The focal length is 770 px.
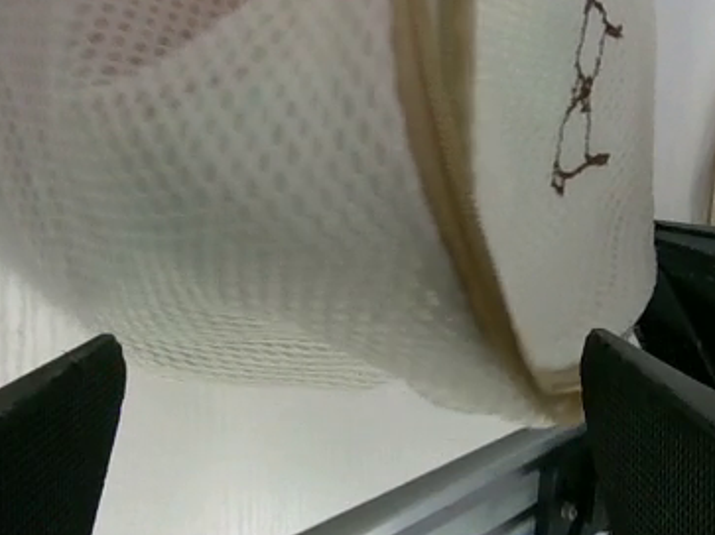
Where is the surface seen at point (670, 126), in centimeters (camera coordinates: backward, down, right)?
(-45.3, -8.3, 18.5)

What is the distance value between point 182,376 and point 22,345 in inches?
2.22

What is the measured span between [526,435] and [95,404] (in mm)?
325

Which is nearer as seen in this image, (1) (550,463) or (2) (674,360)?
(2) (674,360)

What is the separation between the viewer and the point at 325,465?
32.1cm

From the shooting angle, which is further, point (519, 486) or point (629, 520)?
point (519, 486)

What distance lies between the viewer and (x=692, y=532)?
0.330 ft

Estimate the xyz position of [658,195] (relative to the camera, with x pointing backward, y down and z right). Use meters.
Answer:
(-0.461, -0.043, 0.180)

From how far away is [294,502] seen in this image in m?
0.313

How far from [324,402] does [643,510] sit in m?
0.202

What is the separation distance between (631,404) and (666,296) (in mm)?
153

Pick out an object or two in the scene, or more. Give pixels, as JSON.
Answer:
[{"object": "bra", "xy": [117, 24]}]

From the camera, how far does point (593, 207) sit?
0.201 m

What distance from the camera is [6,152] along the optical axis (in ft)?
0.660

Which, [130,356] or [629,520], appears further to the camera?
[130,356]

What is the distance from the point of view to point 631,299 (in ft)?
0.743

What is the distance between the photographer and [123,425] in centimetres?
25.2

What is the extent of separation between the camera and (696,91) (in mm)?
465
